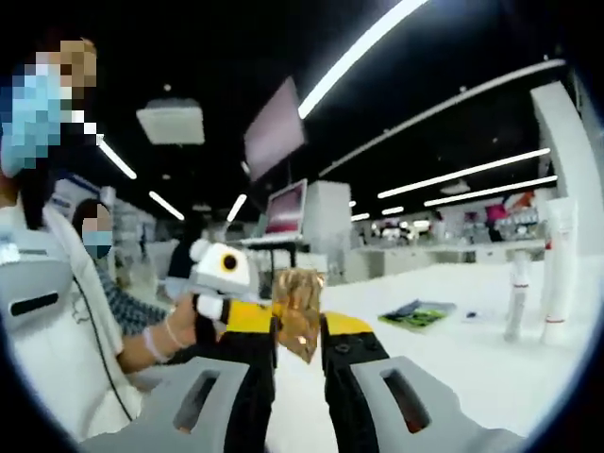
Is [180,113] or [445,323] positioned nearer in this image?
[445,323]

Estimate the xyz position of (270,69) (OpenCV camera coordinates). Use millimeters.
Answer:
(-343, -1809, 1773)

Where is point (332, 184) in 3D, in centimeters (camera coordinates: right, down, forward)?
(78.2, -100.4, 472.4)

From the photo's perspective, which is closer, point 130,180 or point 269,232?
point 269,232

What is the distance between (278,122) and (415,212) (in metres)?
5.13

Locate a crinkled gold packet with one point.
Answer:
(299, 311)

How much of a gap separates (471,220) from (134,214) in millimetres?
8529

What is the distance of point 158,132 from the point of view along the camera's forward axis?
7.145 feet

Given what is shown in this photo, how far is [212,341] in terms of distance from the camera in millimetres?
220

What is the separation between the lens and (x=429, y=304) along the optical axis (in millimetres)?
367

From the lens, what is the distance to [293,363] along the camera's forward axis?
21.4cm

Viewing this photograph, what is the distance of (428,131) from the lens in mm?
2636

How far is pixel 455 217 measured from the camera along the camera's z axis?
12.659 feet

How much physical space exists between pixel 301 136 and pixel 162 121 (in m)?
2.49

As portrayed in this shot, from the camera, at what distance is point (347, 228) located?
179.62 inches

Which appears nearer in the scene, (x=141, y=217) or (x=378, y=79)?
(x=378, y=79)

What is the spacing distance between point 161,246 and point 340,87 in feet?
9.00

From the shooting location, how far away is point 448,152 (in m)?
3.04
